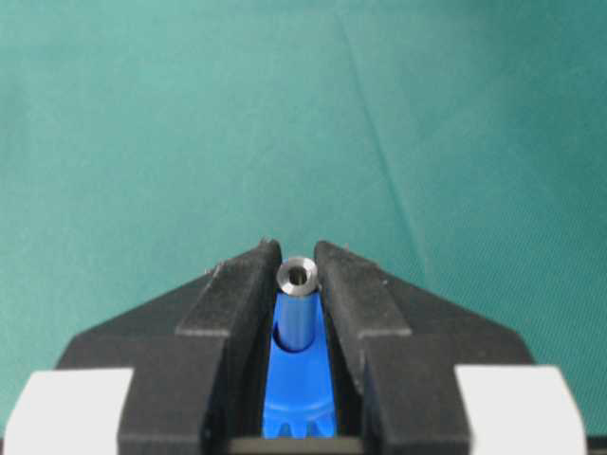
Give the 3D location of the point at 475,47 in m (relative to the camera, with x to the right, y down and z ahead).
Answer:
(0.089, -0.095, 0.310)

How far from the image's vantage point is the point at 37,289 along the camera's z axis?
24.5cm

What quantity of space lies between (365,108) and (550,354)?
13.5 centimetres

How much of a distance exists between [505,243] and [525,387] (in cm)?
19.9

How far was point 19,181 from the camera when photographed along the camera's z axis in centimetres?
26.6

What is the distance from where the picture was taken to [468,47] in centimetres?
31.0

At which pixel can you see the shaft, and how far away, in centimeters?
[299, 277], 14.2 centimeters

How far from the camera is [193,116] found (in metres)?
0.285

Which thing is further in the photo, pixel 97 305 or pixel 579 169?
pixel 579 169

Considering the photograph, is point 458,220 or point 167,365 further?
point 458,220

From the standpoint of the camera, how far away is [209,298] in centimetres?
10.6

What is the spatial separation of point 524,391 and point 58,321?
0.676 feet

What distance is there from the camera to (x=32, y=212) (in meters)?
0.260

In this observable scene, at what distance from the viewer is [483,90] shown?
29.8 centimetres

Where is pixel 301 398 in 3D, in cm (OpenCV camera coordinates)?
(0.0, 4.7, 18.0)

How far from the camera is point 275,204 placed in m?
0.266

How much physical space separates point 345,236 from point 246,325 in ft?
0.522

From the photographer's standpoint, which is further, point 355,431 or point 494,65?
point 494,65
